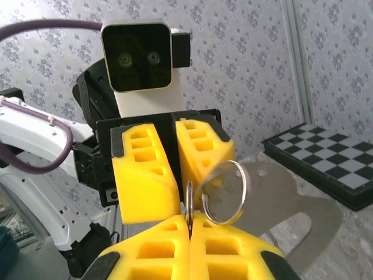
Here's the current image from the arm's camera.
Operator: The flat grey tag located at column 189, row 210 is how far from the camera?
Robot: The distance between the lens and the flat grey tag located at column 189, row 210 is 0.088 m.
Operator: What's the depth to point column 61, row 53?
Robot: The camera sees point column 61, row 53 at a depth of 0.639 m.
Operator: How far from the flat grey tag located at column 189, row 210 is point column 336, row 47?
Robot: Point column 336, row 47 and the flat grey tag located at column 189, row 210 sit about 0.758 m from each other.
